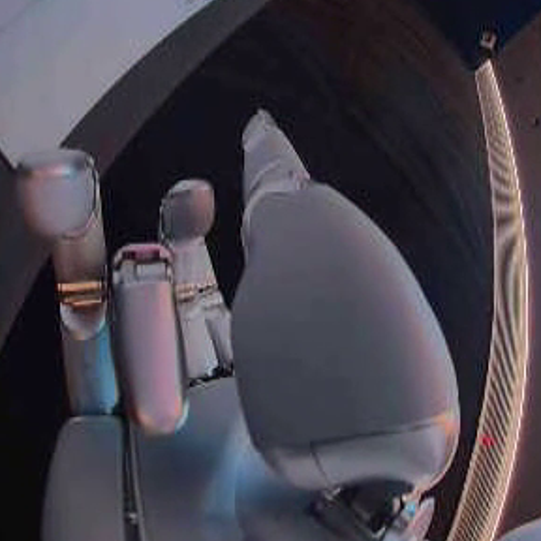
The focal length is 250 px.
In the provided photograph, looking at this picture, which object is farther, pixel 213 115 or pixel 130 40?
pixel 213 115

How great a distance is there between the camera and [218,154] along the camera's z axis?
1.200 feet

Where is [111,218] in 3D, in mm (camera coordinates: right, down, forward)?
(-204, -48, 283)

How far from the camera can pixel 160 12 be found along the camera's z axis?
179mm

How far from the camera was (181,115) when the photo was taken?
13.11 inches

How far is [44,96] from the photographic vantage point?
0.379 ft

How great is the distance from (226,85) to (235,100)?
27 millimetres

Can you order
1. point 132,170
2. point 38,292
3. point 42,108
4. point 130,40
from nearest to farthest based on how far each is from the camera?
point 42,108 < point 130,40 < point 38,292 < point 132,170

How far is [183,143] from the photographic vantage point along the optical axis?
0.336m

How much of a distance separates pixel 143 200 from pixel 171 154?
68mm

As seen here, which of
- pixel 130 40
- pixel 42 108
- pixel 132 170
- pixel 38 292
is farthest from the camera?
pixel 132 170

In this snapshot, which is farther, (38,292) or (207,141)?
(207,141)

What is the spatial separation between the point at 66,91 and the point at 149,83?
0.460ft

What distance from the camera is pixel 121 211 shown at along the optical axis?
28.9 centimetres

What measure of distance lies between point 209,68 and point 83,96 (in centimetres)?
26.2

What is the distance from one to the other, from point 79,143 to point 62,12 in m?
0.121

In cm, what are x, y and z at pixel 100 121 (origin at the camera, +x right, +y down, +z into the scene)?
(-17.6, -11.9, 20.3)

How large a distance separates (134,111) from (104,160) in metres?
0.062

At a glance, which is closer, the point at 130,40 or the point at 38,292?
the point at 130,40

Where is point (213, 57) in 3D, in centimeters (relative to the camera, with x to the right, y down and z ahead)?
(-9.8, -29.4, 36.5)

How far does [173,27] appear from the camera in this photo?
21.7 cm

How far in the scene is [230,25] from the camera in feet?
1.179

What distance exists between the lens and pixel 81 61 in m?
0.130
